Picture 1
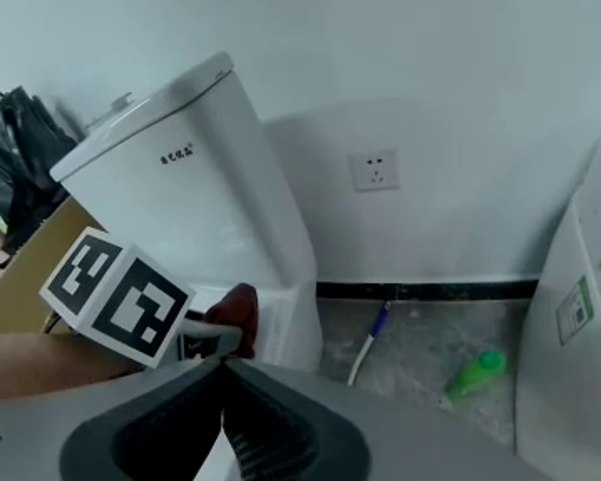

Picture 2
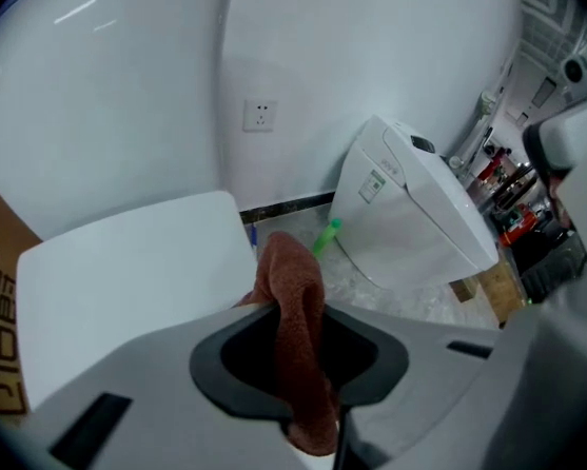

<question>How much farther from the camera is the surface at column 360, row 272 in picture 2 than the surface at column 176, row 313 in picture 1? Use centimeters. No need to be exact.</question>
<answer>53 centimeters</answer>
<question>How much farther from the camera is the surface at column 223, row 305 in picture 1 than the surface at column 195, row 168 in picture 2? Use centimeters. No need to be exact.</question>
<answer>9 centimeters</answer>
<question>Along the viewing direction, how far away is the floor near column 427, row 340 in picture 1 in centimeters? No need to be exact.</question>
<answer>65 centimeters</answer>
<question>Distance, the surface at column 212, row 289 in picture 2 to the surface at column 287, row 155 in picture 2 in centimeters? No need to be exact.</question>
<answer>47 centimeters</answer>
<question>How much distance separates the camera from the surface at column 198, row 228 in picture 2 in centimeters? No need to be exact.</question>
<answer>16 centimeters</answer>
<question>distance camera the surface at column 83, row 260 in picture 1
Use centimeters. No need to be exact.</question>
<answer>13 centimeters</answer>
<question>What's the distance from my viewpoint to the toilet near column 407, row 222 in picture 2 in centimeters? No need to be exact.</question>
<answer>41 centimeters</answer>
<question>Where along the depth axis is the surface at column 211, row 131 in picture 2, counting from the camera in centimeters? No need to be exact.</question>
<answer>15 centimeters</answer>
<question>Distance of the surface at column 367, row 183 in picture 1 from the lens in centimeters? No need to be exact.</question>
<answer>48 centimeters</answer>
